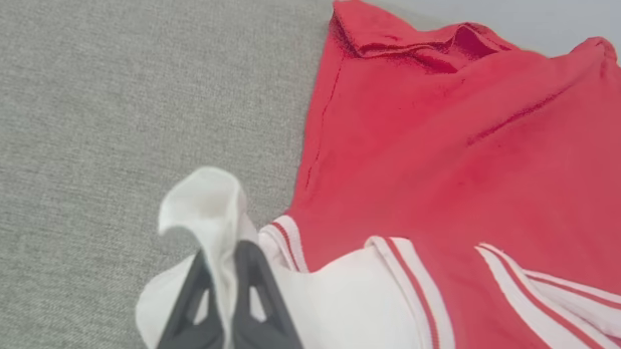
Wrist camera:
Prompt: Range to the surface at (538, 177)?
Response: Somewhere near 299 millimeters.

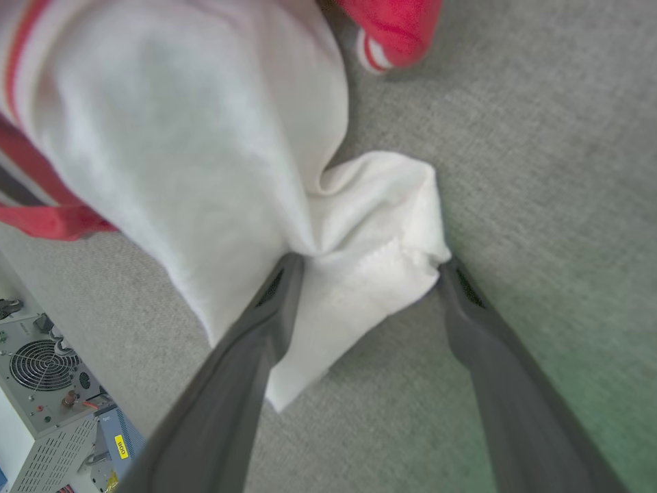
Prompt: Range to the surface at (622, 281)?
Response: Somewhere near 68 millimeters.

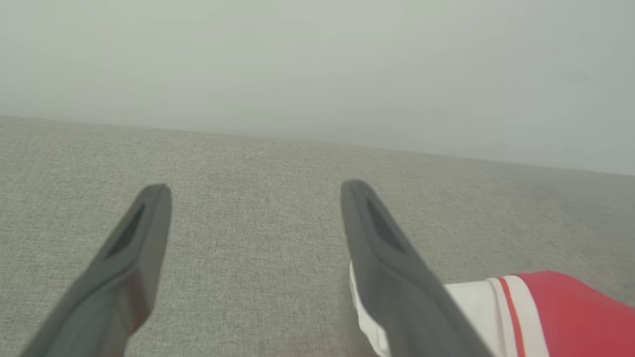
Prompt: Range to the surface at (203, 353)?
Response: Somewhere near 225 millimeters.

